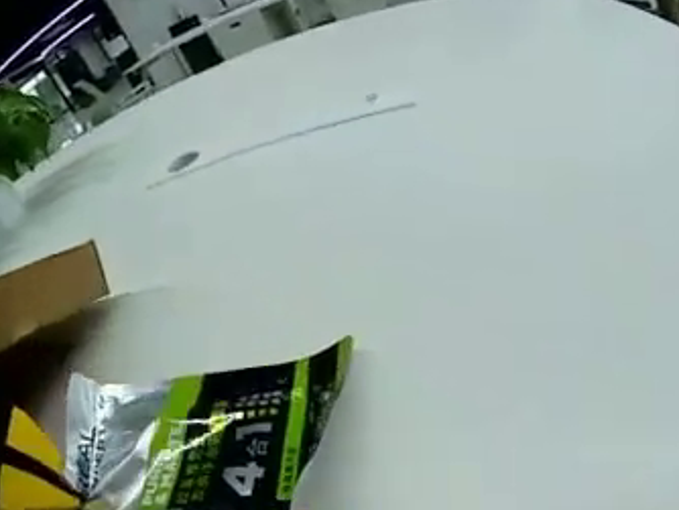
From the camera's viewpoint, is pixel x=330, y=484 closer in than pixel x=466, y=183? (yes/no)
Yes
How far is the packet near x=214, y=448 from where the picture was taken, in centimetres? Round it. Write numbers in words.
Fifteen centimetres
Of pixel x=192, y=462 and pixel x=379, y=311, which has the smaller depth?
Pixel x=192, y=462
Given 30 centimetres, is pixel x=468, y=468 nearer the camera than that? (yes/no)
Yes
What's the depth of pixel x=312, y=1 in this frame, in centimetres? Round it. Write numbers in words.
Two hundred fifty-three centimetres
